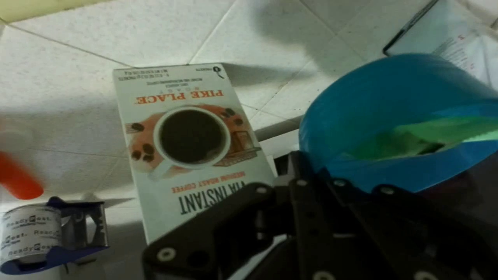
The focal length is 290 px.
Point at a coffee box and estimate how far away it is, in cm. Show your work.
Pixel: (197, 158)
Edges: (129, 157), (252, 130)
Size in pixels = sqrt((252 - 129)**2 + (157 - 130)**2) = 126 px
Real size ~ 8.2 cm
Distance from the camera = focal length * real size / size in pixels = 290 * 8.2 / 126 = 18.9 cm
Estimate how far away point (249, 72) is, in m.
0.263
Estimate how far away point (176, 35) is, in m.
0.203
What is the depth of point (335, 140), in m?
0.133
